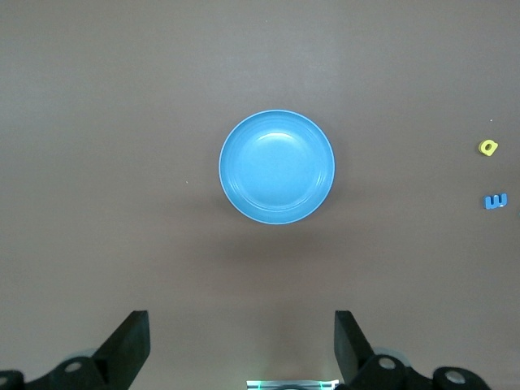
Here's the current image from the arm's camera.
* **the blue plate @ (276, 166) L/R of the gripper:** right
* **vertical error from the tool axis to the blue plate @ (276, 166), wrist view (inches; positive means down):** -3
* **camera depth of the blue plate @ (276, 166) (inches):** 22
